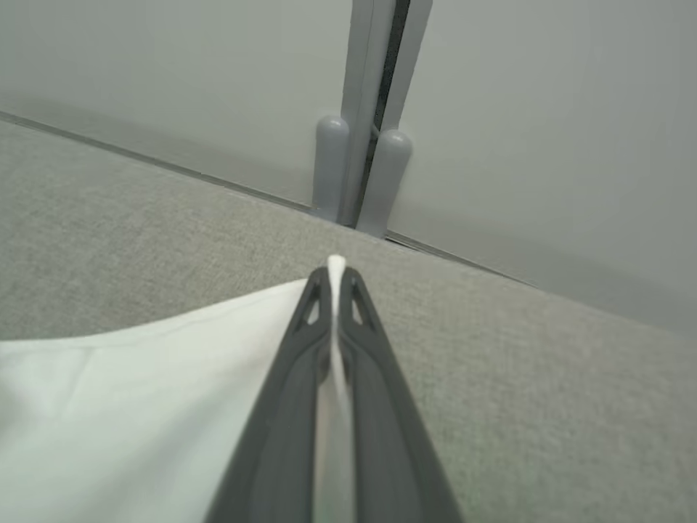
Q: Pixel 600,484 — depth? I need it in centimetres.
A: 11.9 centimetres from the camera.
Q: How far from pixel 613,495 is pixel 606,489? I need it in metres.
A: They're about 0.003 metres apart.
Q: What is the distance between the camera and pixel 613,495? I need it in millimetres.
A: Depth: 118 millimetres.
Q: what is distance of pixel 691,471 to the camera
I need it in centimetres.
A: Pixel 691,471 sits about 12.8 centimetres away.
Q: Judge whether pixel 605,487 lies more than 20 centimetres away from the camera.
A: No
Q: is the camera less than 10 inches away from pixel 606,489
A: Yes
